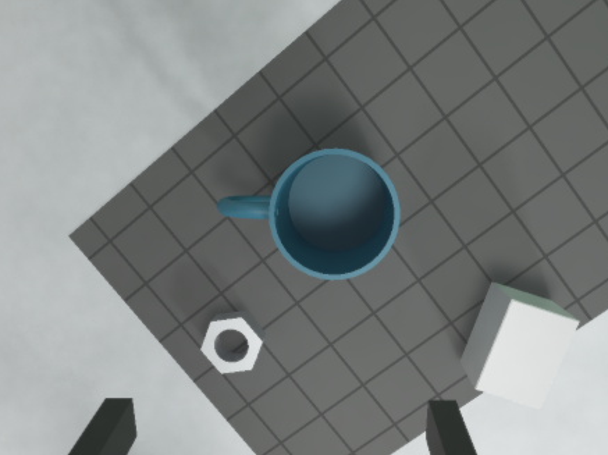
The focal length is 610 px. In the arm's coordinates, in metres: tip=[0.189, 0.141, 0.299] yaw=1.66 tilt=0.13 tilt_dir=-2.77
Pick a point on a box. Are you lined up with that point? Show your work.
Box: pixel (518, 345)
Spot straight below the gripper: (324, 239)
Error right in the image ≈ 0.123 m
Error up in the image ≈ -0.059 m
Image right, in the arm's axes = (cos(yaw), sin(yaw)) = (cos(1.66), sin(1.66)) = (-0.089, 0.996)
Image up, in the arm's axes = (-sin(yaw), cos(yaw)) = (-0.996, -0.089)
Move = error right · image right + error up · image up = 0.123 · (-0.089, 0.996) + (-0.059) · (-0.996, -0.089) = (0.048, 0.128) m
Goal = tip + move = (0.189, 0.141) + (0.048, 0.128) = (0.237, 0.269) m
Length of the move = √(0.048² + 0.128²) = 0.137 m
Lined up (within 0.02 m)? 0.137 ≥ 0.02, so no
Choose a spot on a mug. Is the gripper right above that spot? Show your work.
Mug: pixel (327, 213)
Spot straight below the gripper: (324, 239)
Error right in the image ≈ 0.003 m
Error up in the image ≈ 0.018 m
Image right, in the arm's axes = (cos(yaw), sin(yaw)) = (cos(1.66), sin(1.66)) = (-0.089, 0.996)
Image up, in the arm's axes = (-sin(yaw), cos(yaw)) = (-0.996, -0.089)
Move = error right · image right + error up · image up = 0.003 · (-0.089, 0.996) + 0.018 · (-0.996, -0.089) = (-0.018, 0.001) m
Goal = tip + move = (0.189, 0.141) + (-0.018, 0.001) = (0.171, 0.142) m
Length of the move = √((-0.018)² + 0.001²) = 0.018 m
Lined up (within 0.02 m)? 0.018 < 0.02, so yes
